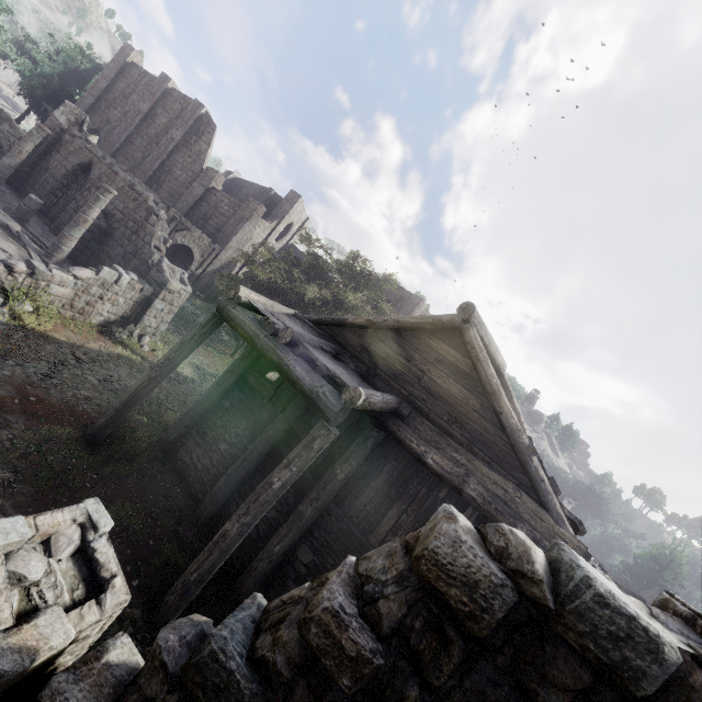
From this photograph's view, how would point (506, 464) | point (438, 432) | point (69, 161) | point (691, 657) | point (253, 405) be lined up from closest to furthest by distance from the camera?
point (691, 657)
point (506, 464)
point (438, 432)
point (253, 405)
point (69, 161)

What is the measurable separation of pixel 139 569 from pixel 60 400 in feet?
17.0

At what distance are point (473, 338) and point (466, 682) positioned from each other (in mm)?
6606

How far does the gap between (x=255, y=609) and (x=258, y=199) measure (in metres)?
43.8

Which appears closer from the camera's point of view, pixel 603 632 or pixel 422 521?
pixel 603 632

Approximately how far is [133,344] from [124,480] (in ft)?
26.0

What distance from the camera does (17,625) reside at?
3312 mm

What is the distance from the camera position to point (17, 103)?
59312mm

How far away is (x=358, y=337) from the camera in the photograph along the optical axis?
982cm

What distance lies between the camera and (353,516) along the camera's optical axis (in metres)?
7.98

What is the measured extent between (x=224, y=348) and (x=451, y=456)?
19.5 metres

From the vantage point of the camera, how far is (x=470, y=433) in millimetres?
7844

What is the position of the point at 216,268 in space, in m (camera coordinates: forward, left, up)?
(31.88, 12.20, 7.52)

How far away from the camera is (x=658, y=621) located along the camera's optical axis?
103 inches

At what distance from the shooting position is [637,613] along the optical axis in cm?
231

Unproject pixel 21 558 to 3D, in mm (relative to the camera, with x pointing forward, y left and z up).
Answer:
(3654, 3432, -2164)

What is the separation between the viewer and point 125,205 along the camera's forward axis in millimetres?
17453

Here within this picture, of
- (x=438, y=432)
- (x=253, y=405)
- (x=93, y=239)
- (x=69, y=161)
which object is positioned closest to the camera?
(x=438, y=432)

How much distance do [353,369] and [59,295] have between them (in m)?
11.1

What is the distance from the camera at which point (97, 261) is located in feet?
55.8

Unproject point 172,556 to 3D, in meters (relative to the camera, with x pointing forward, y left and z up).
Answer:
(7.59, 3.85, -4.44)

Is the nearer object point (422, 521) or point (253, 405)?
point (422, 521)

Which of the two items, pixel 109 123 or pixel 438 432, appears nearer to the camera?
pixel 438 432
